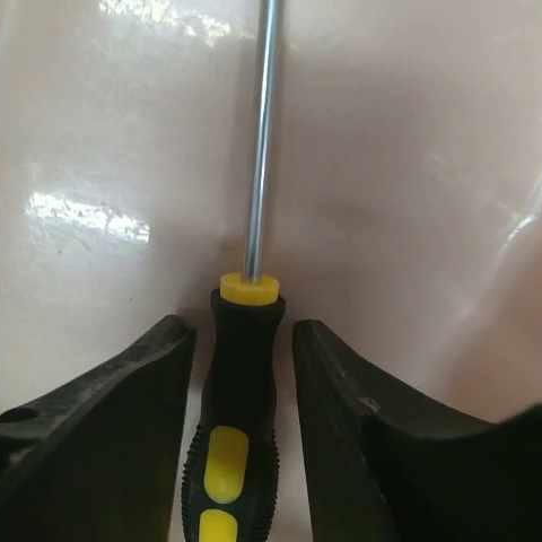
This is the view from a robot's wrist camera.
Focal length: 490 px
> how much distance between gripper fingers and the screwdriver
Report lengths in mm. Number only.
45
